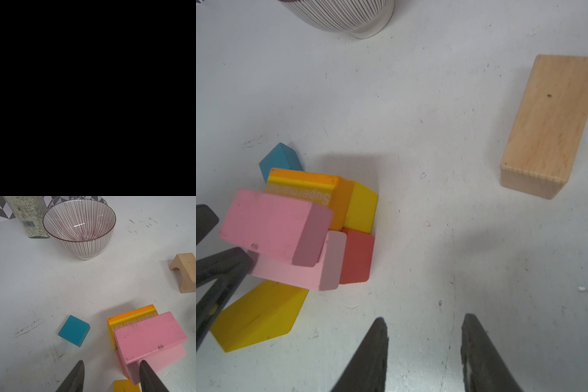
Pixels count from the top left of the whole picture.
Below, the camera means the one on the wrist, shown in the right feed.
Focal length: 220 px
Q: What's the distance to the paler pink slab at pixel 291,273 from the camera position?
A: 121 mm
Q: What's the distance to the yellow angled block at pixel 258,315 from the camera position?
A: 152 mm
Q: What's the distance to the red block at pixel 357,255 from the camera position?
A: 139 mm
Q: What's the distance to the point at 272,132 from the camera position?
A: 238 mm
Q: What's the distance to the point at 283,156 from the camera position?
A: 197 mm
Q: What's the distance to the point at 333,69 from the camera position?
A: 222 mm
